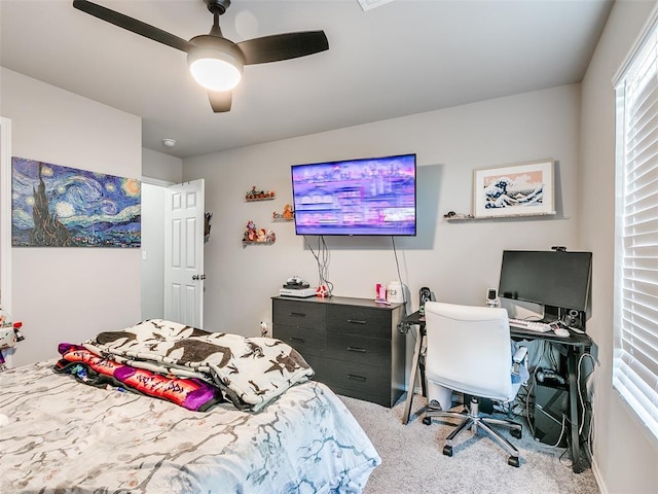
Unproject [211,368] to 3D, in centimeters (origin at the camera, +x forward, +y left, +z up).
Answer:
(140, 50, -51)

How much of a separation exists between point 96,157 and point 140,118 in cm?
58

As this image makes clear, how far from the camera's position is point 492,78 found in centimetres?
244

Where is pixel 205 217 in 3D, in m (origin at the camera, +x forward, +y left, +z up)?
(4.31, 1.61, 0.38)

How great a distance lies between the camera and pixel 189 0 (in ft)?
5.46

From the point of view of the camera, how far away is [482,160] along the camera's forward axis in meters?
2.82

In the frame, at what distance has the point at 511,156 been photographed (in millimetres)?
2715

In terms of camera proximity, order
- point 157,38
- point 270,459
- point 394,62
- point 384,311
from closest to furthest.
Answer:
point 270,459
point 157,38
point 394,62
point 384,311

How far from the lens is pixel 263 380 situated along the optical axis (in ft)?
4.62

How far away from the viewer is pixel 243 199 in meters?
4.05

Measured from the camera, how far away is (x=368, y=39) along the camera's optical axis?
198 cm

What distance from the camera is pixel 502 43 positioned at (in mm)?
2027

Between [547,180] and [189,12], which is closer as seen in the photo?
[189,12]

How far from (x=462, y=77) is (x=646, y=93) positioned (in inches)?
49.0

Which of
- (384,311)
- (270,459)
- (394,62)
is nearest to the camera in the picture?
(270,459)

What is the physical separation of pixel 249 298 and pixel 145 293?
5.71 feet

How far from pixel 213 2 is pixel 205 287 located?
3.42m

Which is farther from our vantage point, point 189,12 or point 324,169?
point 324,169

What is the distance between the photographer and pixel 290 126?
132 inches

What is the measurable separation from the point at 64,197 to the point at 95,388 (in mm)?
1827

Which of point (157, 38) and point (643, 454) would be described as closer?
point (643, 454)

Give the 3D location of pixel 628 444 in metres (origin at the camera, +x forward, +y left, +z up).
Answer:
(1.39, -1.25, -0.82)

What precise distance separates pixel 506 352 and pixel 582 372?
2.03ft
